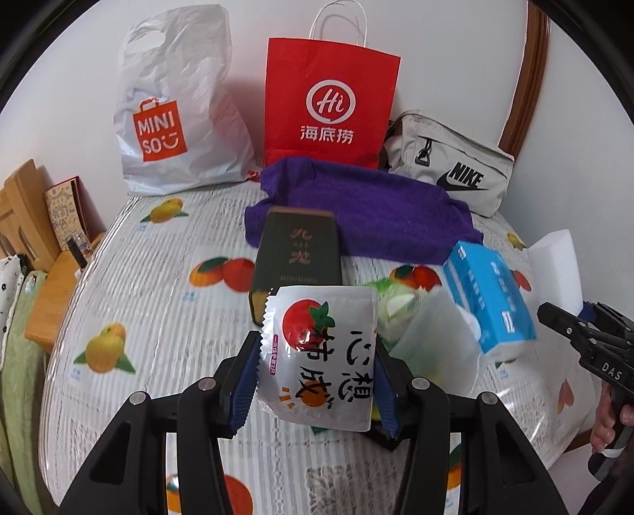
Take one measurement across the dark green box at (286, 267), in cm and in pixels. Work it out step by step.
Actual span ≈ 7.6 cm
Edges: (254, 264), (341, 274)
Span in the image = √((341 − 254)² + (274 − 264)²) = 88 px
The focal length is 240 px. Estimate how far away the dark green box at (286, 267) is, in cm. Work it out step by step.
Distance from the camera = focal length × actual span / span in the image = 240 × 7.6 / 88 = 20.7 cm
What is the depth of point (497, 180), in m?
0.421
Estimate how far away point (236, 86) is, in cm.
37.5
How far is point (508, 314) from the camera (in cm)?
20.7
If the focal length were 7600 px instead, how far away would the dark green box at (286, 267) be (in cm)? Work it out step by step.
Distance from the camera = focal length × actual span / span in the image = 7600 × 7.6 / 88 = 656.4 cm
